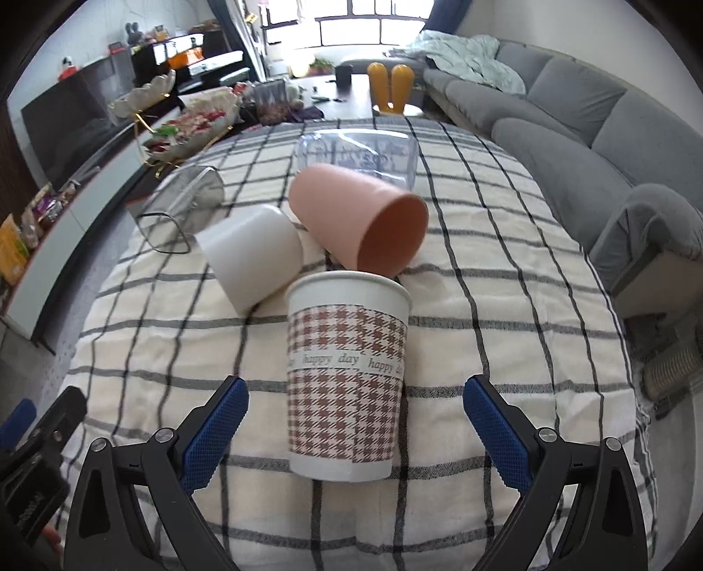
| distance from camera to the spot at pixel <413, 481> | 13.2 cm |
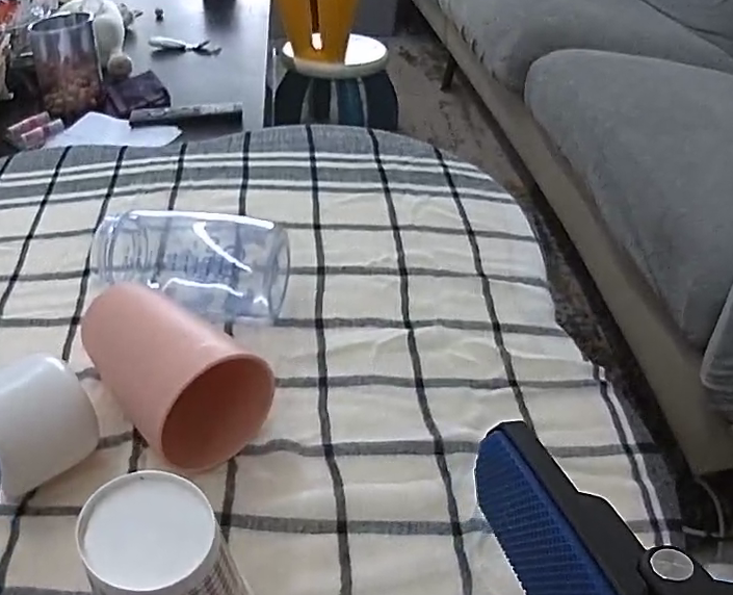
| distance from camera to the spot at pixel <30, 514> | 29.5 cm |
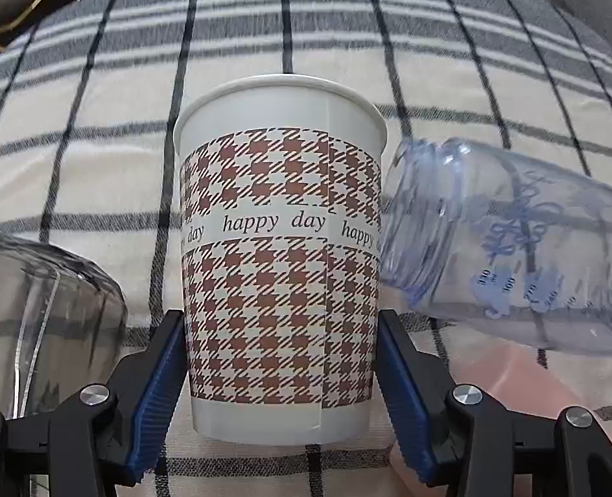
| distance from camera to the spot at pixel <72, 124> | 18.2 cm |
